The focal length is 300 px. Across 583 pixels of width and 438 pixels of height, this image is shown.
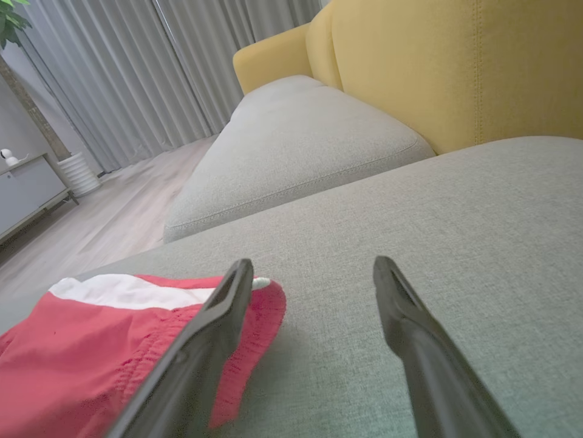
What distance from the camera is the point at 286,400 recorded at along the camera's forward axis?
15.1 centimetres

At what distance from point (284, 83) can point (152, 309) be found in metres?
2.077

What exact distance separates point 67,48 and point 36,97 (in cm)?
58.2

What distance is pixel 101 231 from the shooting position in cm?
185.9

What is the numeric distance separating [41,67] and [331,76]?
3.409 meters

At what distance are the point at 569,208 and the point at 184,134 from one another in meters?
3.834

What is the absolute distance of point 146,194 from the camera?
224.6 centimetres

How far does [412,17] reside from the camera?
537 millimetres

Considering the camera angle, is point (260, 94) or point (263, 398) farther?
point (260, 94)

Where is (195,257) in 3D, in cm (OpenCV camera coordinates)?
(-10.2, 4.1, 32.2)

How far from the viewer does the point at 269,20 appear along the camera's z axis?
3.179 metres

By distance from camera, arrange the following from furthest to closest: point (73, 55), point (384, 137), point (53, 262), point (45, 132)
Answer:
point (73, 55)
point (45, 132)
point (53, 262)
point (384, 137)

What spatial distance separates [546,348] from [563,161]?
229 mm

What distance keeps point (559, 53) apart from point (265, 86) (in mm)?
2102

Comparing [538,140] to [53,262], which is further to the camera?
[53,262]

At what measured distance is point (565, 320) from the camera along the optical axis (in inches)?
5.50

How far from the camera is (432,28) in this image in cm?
48.1

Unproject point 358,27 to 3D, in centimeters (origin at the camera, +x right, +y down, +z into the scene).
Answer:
(19.7, -55.8, 90.1)

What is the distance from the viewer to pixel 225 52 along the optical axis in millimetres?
3281

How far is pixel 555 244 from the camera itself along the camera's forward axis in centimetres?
18.3

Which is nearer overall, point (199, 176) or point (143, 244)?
point (199, 176)

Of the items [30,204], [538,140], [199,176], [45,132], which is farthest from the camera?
[45,132]

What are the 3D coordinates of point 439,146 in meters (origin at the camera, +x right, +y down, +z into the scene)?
(0.276, -0.134, 0.553)
